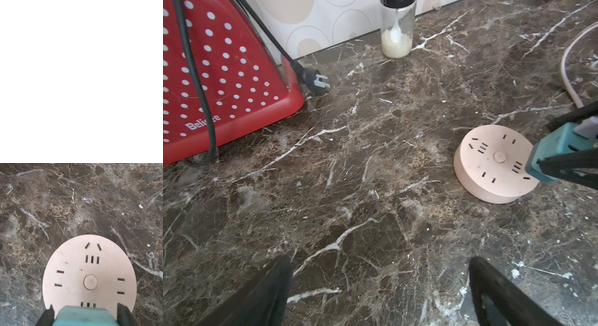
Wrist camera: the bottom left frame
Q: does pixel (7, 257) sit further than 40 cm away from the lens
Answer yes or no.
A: no
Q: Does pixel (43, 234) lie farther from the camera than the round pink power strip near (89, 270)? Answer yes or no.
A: yes
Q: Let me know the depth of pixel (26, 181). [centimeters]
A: 21.8
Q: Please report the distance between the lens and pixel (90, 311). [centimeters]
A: 10.1
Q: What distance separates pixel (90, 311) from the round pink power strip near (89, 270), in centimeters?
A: 6.1
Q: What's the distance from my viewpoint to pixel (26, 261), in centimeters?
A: 18.9
